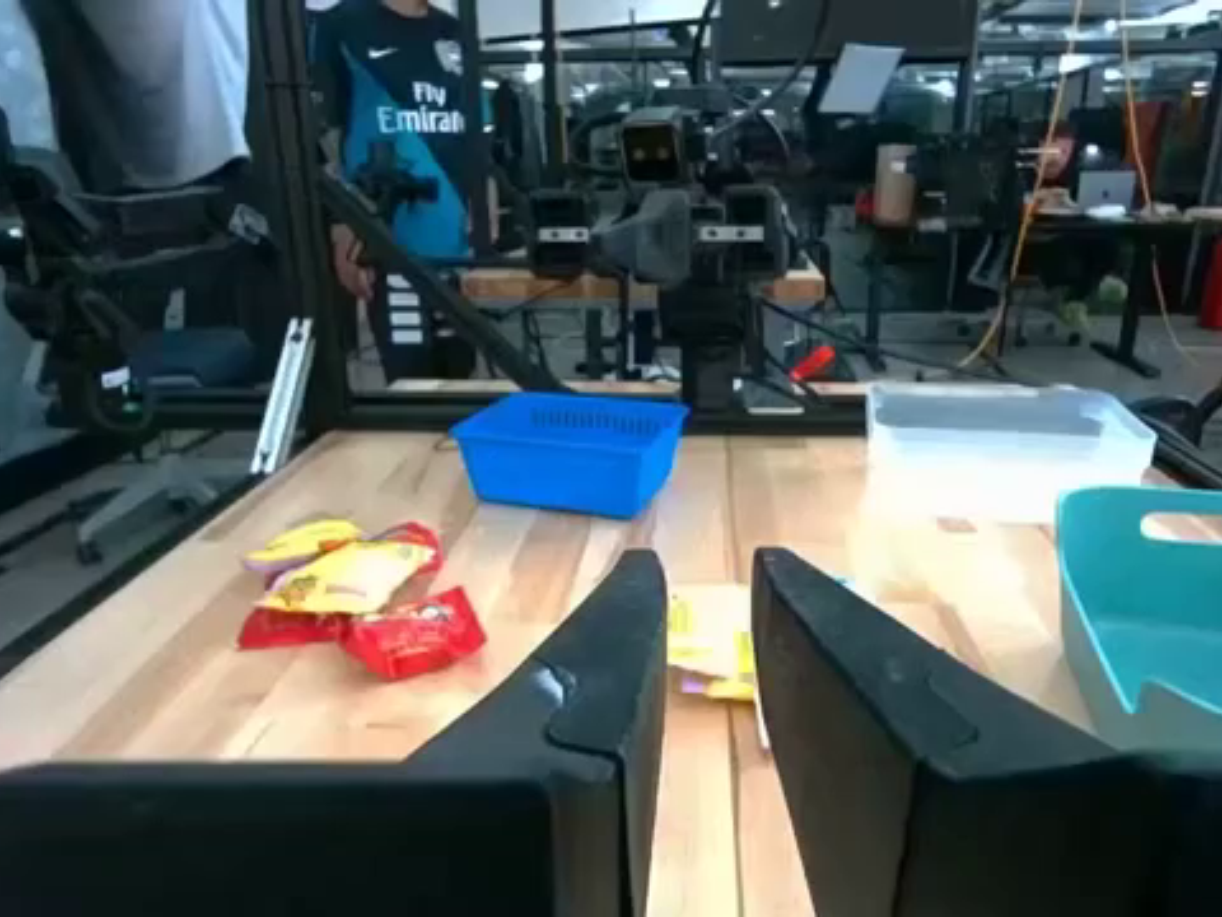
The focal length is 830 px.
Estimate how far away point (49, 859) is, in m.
0.04
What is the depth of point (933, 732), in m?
0.06
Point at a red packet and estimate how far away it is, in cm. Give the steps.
Location: (423, 635)
Edge pixels: (355, 655), (477, 621)
Apparent size = sqrt((477 - 355)**2 + (655 - 621)**2) = 127 px
Physical size ~ 6.4 cm
Distance from the camera = focal length * physical size / apparent size = 830 * 6.4 / 127 = 41.8 cm
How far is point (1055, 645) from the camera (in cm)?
43.2
